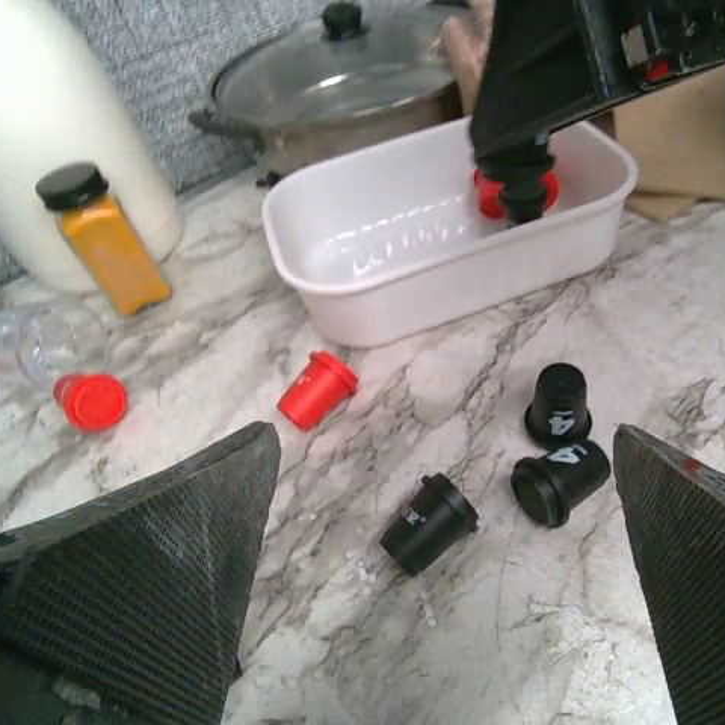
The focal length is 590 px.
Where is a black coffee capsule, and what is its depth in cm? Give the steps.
Position in the image: (549, 484)
Opposite edges: (524, 510), (591, 441)
Apparent size = sqrt((591 - 524)^2 + (510 - 441)^2) = 96 px
Real size: about 4.8 cm
Distance = focal length * real size / apparent size = 590 * 4.8 / 96 = 29.5 cm
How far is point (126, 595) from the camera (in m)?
0.082
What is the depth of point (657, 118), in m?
0.469
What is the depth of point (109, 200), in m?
0.408
